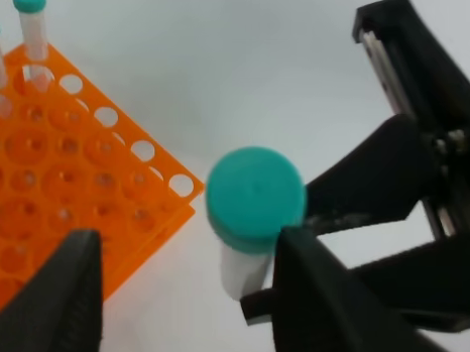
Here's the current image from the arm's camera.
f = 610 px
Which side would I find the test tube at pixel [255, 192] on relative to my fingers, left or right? right
